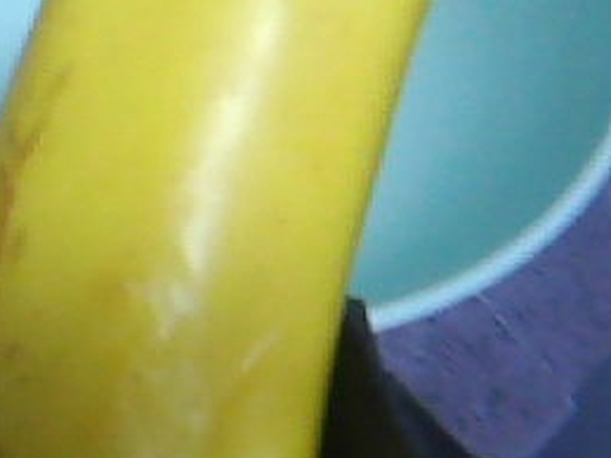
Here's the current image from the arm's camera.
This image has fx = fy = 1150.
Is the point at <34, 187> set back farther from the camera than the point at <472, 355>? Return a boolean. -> False
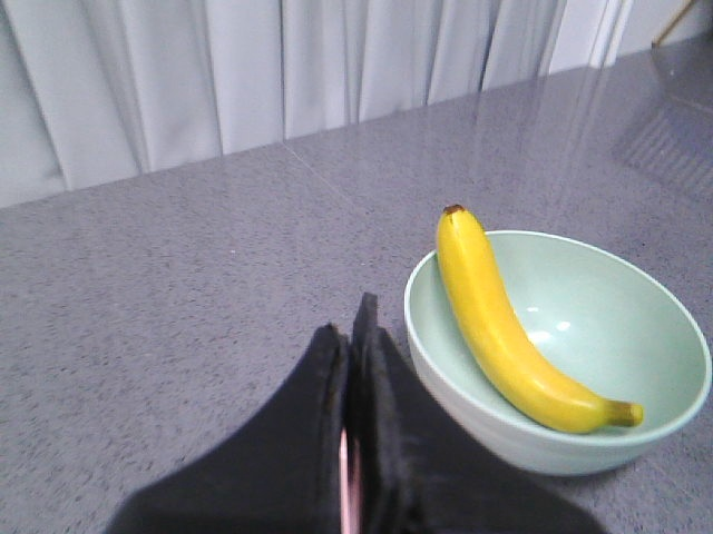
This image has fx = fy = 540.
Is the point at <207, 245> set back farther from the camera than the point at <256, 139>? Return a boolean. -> False
